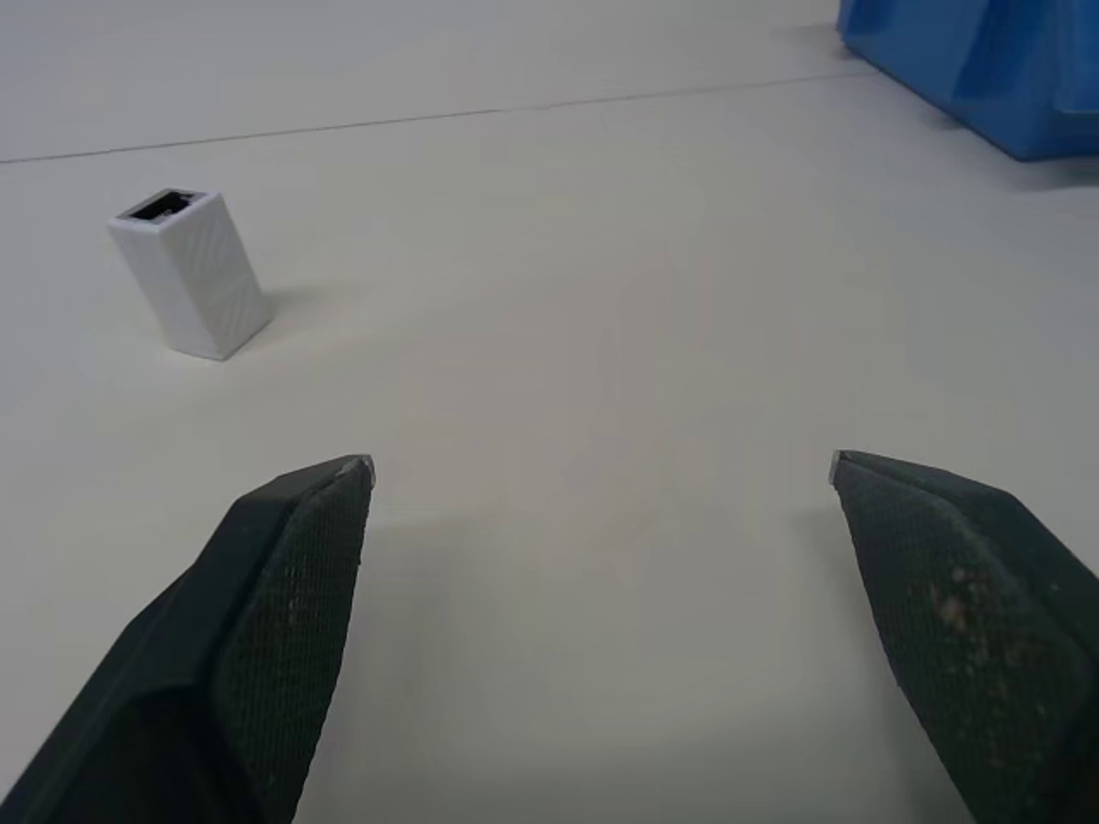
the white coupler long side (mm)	38
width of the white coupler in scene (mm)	25
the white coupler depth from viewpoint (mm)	147
